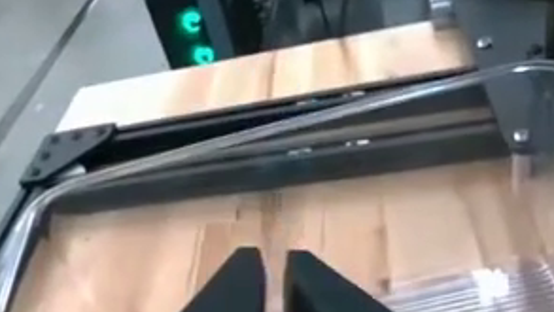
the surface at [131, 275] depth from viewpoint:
0.38 meters
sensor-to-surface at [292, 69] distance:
0.53 meters
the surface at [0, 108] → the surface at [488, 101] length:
2.52 meters
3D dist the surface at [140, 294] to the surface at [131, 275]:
0.02 meters
